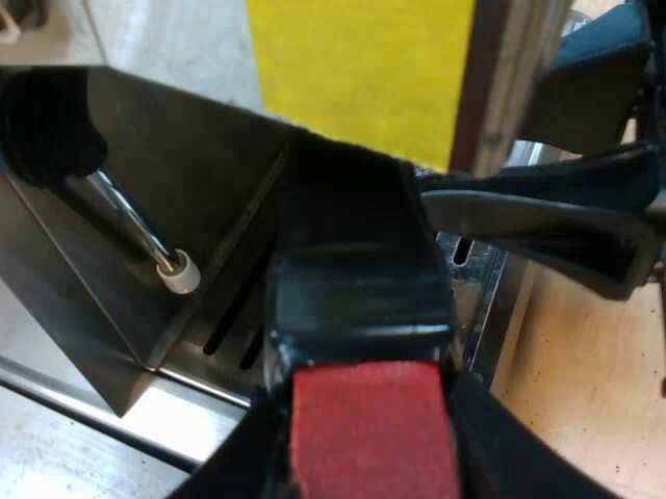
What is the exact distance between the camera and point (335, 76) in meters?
0.071

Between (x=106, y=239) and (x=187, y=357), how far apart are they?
0.217 ft

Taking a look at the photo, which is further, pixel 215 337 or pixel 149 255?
pixel 215 337

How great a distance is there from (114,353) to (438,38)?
0.627 ft

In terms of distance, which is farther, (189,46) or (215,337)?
(215,337)

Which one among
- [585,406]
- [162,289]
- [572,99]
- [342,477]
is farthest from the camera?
[585,406]

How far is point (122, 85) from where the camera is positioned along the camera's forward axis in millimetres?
188

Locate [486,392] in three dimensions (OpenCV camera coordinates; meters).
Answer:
(0.023, 0.020, 0.099)

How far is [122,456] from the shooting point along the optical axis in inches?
9.00

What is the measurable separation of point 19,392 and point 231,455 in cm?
19.6

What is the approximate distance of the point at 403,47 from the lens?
2.57 inches

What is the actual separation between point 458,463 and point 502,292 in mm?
190

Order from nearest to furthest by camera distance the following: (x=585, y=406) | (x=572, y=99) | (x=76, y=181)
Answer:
1. (x=76, y=181)
2. (x=572, y=99)
3. (x=585, y=406)

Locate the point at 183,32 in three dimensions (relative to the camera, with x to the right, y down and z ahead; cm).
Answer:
(-1.9, -2.8, 7.6)

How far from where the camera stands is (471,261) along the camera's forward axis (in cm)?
27.6

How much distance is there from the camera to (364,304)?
8.6 cm

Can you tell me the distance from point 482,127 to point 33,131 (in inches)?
4.42

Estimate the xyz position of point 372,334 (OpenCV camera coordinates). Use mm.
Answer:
(4, 9, 84)

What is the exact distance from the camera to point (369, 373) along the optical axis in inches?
3.31

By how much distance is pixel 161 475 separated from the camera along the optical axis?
0.225 meters

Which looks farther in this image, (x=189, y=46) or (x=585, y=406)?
(x=585, y=406)

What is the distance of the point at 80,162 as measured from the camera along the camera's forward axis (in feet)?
0.513

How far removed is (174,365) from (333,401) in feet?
0.582
